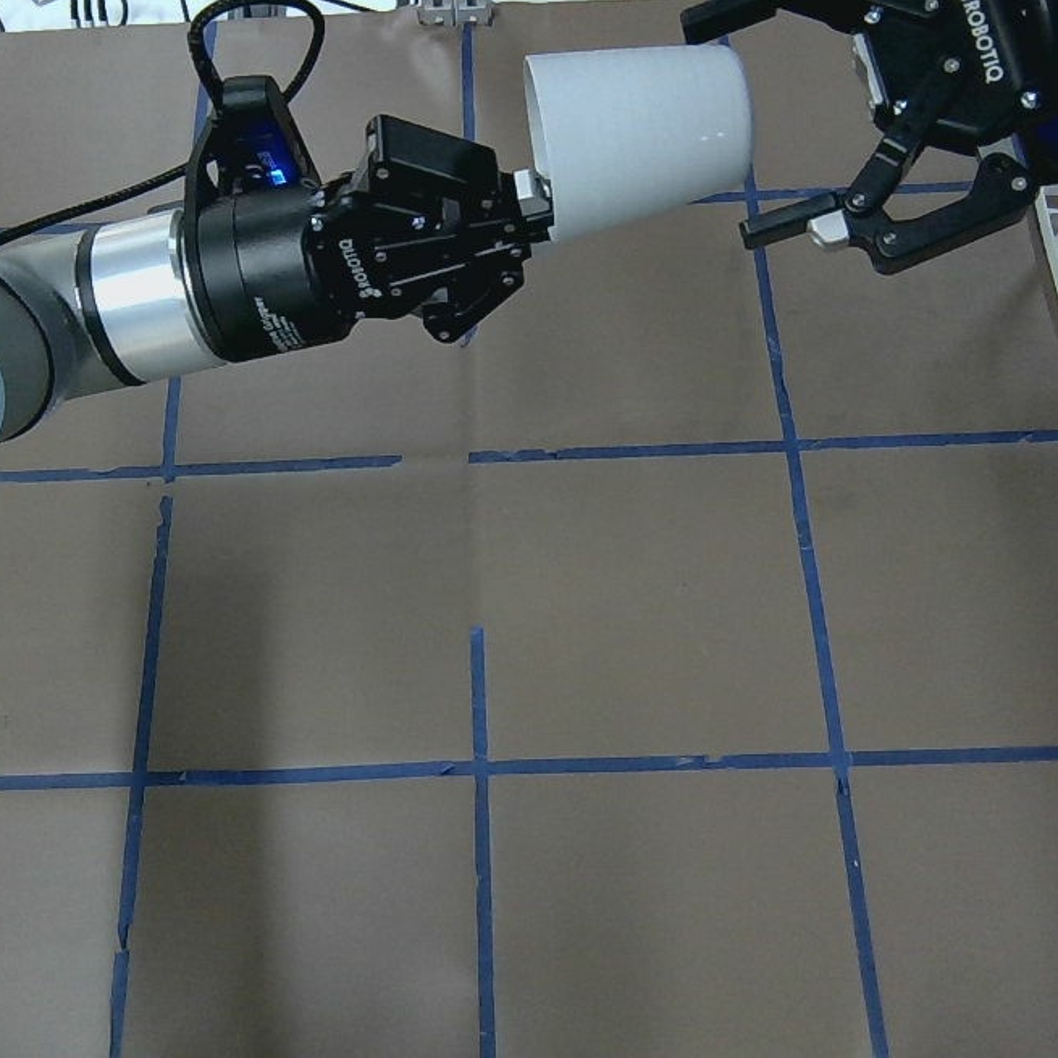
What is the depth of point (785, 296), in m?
0.933
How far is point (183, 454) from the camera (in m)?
0.900
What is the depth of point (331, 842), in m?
0.770
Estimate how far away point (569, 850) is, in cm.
76.0
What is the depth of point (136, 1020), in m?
0.731
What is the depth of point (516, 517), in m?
0.863
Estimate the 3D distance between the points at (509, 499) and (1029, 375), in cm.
42.2
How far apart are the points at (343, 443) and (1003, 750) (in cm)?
52.6
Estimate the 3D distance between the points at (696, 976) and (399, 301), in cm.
48.2
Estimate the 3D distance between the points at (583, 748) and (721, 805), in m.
0.099
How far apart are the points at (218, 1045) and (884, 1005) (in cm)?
42.3
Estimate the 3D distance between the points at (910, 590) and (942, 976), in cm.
25.8
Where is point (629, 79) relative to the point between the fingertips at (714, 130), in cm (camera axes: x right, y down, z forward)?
-3.8, -1.3, -2.1
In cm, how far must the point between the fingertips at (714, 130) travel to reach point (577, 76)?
6.4
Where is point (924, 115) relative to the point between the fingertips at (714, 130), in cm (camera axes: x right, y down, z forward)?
6.9, 0.7, -4.0
